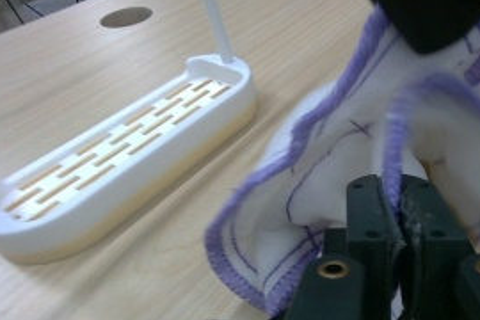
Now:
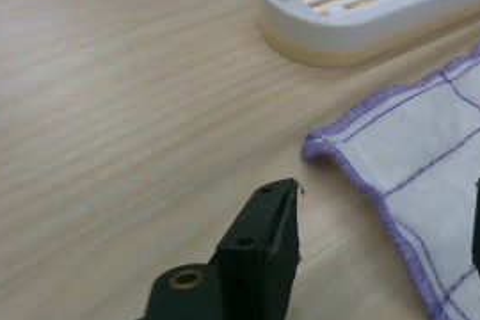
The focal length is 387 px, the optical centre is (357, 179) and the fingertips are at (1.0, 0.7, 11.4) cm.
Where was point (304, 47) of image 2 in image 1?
[25, 252]
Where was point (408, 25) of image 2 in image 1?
[144, 182]
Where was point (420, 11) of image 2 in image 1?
[151, 165]
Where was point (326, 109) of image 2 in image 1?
[57, 307]
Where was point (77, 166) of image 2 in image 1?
out of view
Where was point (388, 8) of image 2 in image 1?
[112, 175]
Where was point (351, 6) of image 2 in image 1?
[86, 184]
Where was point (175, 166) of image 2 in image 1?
out of view
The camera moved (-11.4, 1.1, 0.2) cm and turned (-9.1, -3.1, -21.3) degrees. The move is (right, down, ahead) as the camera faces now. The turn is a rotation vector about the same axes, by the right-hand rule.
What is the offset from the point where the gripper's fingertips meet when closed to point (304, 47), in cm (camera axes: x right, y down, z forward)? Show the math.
In image 1: (25, 252)
Lens distortion: small
Corrected for the turn = (25, 252) rotated by (9.1, 3.1, 21.3) degrees = (65, 73)
Parallax in x = 65 - 304 = -239 px
Pixels from centre = 65 - 357 = -292 px
Depth = (focal length · move right - pixels from centre · move ahead) / parallax = (387 · (-11.4) - (-292) · 0.2) / (-239) = (-4411.8 - (-58.4)) / (-239) = -4353.4 / (-239) = 18.2 cm
Right of the camera = (x - centre x) · depth / focal length = (304 - 357) · 18.2 / 387 = -2.5 cm
Down from the camera = (y - centre y) · depth / focal length = (47 - 179) · 18.2 / 387 = -6.2 cm
Offset = (right, down, depth) - fingertips = (-2.5, -6.2, 18.2) - (1.0, 0.7, 11.4) = (-3.5, -6.9, 6.8) cm
Between the fingers? no
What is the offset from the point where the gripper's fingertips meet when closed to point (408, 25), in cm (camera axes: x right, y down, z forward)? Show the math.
In image 1: (144, 182)
Lens distortion: small
Corrected for the turn = (144, 182) rotated by (9.1, 3.1, 21.3) degrees = (189, 48)
Parallax in x = 189 - 408 = -219 px
Pixels from centre = 189 - 357 = -168 px
Depth = (focal length · move right - pixels from centre · move ahead) / parallax = (387 · (-11.4) - (-168) · 0.2) / (-219) = (-4411.8 - (-33.6)) / (-219) = -4378.2 / (-219) = 20.0 cm
Right of the camera = (x - centre x) · depth / focal length = (408 - 357) · 20.0 / 387 = 2.6 cm
Down from the camera = (y - centre y) · depth / focal length = (25 - 179) · 20.0 / 387 = -8.0 cm
Offset = (right, down, depth) - fingertips = (2.6, -8.0, 20.0) - (1.0, 0.7, 11.4) = (1.6, -8.7, 8.6) cm
Between the fingers? no
